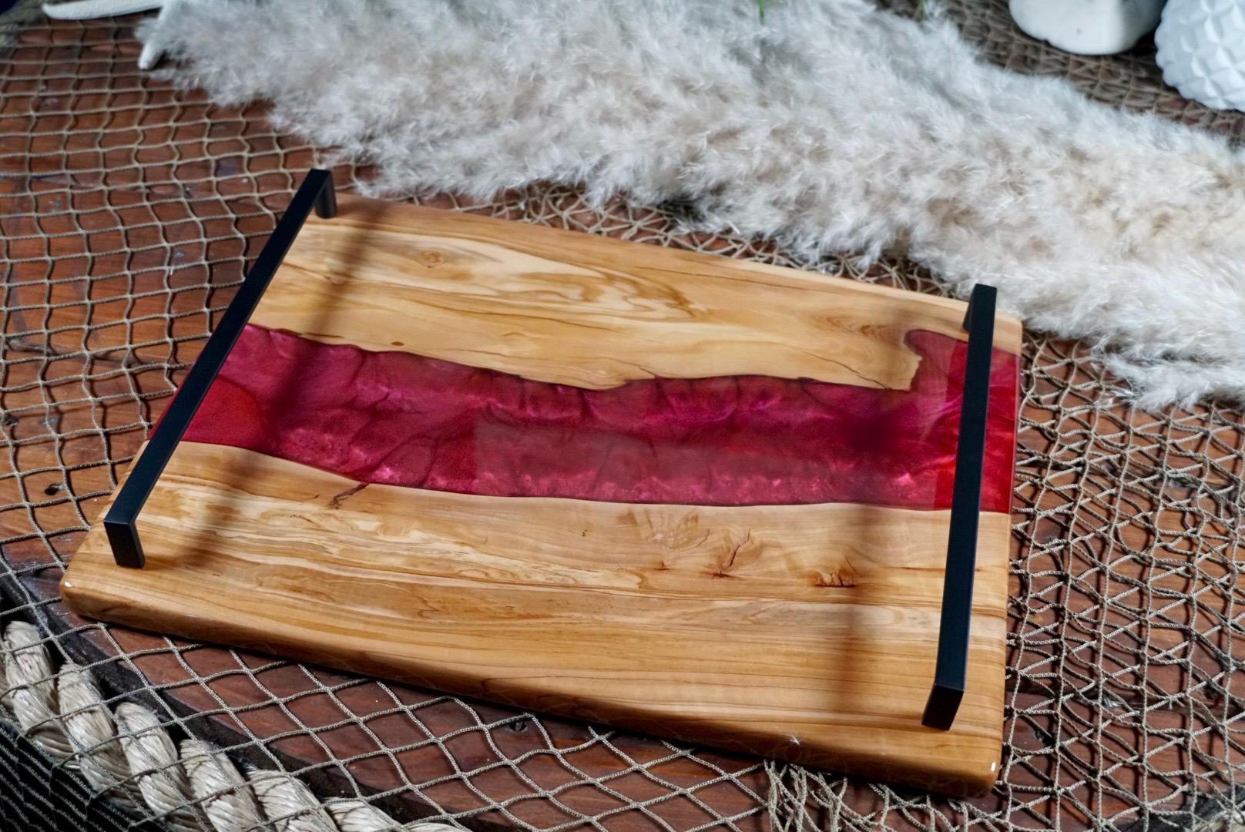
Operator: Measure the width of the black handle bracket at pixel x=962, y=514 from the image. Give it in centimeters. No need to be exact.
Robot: 1
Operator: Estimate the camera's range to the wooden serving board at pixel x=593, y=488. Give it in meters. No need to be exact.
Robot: 0.85
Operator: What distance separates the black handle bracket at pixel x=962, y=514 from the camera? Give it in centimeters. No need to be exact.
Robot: 78
